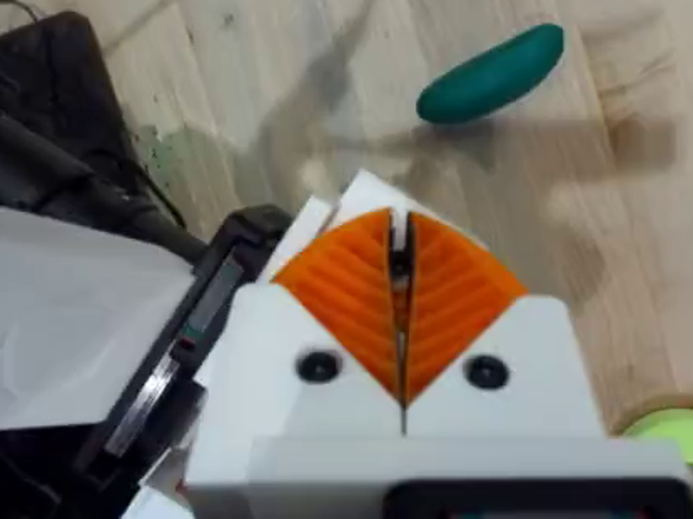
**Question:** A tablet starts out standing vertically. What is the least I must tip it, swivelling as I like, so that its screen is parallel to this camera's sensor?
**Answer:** 75 degrees

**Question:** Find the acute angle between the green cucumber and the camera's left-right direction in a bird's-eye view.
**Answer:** 27 degrees

